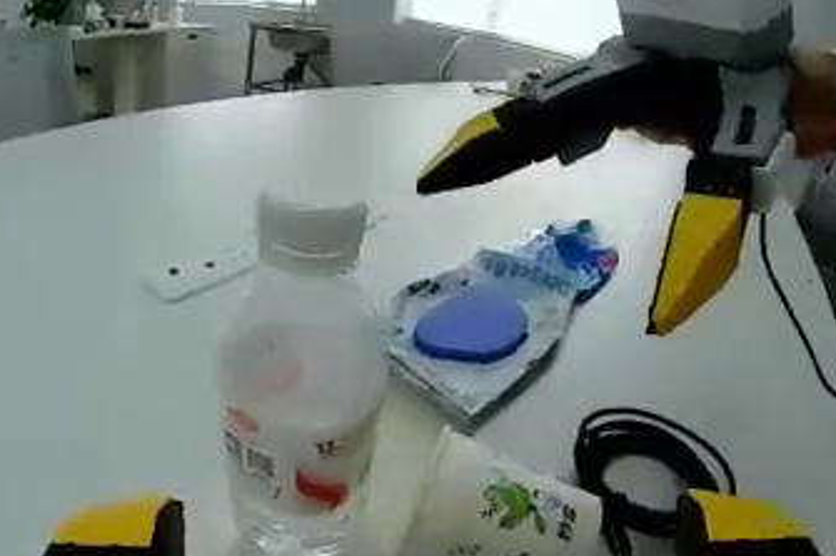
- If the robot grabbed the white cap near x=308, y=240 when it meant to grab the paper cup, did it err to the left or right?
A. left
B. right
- A
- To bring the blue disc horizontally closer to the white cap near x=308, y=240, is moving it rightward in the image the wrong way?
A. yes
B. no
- A
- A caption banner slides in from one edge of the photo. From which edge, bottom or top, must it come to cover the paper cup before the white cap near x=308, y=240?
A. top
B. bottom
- B
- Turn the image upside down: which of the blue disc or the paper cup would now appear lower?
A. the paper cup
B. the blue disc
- B
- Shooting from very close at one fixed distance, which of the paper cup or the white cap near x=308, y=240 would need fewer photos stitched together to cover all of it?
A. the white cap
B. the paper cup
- A
